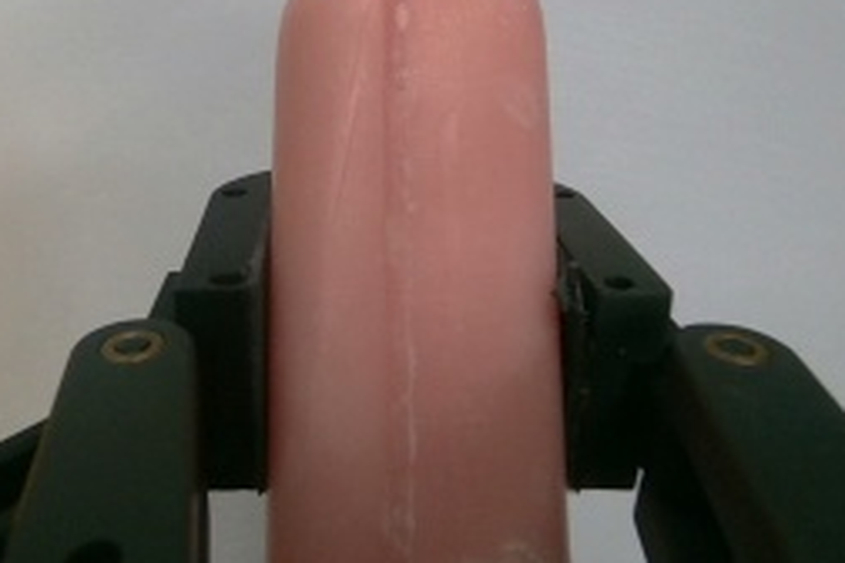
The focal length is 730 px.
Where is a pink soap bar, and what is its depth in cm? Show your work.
Position in the image: (417, 377)
Edges: (272, 300), (550, 295)
Size in the image = sqrt((550 - 272)^2 + (300 - 295)^2) = 278 px
Real size: about 3.1 cm
Distance = focal length * real size / size in the image = 730 * 3.1 / 278 = 8.1 cm
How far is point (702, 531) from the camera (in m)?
0.068
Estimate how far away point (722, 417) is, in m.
0.065
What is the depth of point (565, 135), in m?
0.192
